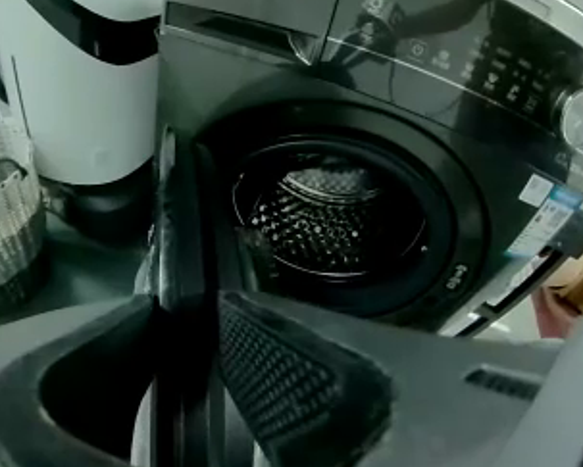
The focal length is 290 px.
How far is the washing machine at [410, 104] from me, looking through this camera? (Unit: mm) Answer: 288 mm
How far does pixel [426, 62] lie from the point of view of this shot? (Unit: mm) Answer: 257 mm
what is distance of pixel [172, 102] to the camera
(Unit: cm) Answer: 34.6 cm
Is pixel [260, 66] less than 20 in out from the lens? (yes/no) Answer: Yes
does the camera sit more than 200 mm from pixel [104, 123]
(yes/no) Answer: Yes
